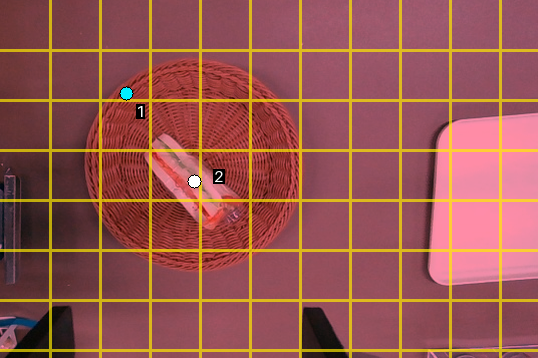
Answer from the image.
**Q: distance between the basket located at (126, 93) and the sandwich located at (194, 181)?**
The segment joining the basket located at (126, 93) and the sandwich located at (194, 181) has a length of 0.143 m.

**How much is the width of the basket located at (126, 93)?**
The estimated width of the basket located at (126, 93) is 0.292 m.

